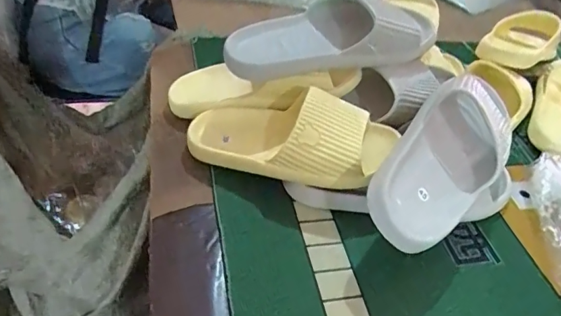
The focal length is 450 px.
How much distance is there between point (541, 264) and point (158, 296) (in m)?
0.392

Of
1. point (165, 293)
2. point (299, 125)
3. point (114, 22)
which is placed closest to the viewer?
point (165, 293)

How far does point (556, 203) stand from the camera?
521mm

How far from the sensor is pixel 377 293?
43.6 cm

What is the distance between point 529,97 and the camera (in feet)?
2.299

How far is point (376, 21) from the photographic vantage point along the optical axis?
0.505 metres

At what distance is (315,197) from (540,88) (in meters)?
0.464

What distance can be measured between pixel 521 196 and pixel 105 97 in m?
0.850

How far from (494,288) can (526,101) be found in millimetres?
362

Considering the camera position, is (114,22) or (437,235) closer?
(437,235)

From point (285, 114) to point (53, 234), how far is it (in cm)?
44.7

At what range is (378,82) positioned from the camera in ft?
1.938

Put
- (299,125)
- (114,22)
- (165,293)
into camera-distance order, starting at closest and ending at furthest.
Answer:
(165,293) → (299,125) → (114,22)

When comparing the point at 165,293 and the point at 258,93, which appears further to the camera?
the point at 258,93

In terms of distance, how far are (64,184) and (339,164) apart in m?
0.786

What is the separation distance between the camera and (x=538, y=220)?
511 millimetres

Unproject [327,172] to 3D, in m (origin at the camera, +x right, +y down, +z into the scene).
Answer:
(0.048, 0.015, 0.470)

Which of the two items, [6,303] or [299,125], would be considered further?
[6,303]

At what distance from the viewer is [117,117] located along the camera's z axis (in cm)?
100.4

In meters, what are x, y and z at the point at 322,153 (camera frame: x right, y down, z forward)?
(0.044, -0.004, 0.472)

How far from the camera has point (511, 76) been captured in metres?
0.645

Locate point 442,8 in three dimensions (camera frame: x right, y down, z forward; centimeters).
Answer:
(35.8, -33.0, 100.4)

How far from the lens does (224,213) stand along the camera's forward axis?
494mm
